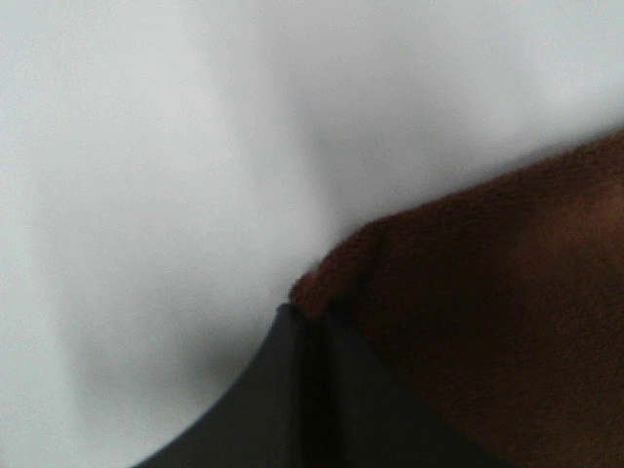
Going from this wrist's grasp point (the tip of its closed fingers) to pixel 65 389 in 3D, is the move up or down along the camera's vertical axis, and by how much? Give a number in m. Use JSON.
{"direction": "down", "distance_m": 0.019}

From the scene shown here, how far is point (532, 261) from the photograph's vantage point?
0.124 metres

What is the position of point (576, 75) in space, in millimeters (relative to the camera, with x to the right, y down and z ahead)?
(74, -38, 135)

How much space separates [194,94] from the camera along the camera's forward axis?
144 mm

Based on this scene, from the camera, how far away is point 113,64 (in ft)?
0.482

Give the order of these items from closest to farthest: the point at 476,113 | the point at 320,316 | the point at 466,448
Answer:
the point at 466,448
the point at 320,316
the point at 476,113

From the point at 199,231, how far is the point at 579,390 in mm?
108

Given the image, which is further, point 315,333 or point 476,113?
point 476,113

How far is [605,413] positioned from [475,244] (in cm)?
5.2

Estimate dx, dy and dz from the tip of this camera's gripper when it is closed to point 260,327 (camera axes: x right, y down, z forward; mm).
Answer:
(-14, 1, 16)

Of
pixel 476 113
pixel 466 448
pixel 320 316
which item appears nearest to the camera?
pixel 466 448

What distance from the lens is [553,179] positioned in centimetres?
12.4

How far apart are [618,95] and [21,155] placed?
17.3 cm

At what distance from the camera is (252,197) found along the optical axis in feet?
0.459

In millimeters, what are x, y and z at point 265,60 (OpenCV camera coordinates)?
(-13, -45, 143)

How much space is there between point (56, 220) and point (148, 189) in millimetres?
30

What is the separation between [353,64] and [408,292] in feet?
0.220

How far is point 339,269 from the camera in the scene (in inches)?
4.88

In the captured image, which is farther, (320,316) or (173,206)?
(173,206)

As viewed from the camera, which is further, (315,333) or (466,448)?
(315,333)

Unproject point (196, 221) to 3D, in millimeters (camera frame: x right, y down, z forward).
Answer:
(-33, 3, 141)

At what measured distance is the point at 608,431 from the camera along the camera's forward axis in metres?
0.120

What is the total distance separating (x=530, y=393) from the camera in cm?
12.2

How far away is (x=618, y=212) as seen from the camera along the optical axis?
4.81 inches

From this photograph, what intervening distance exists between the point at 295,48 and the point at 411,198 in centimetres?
5.6

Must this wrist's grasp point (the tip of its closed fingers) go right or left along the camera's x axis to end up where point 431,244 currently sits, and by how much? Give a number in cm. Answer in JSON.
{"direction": "right", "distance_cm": 3.2}

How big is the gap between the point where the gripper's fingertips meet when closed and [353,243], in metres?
0.027
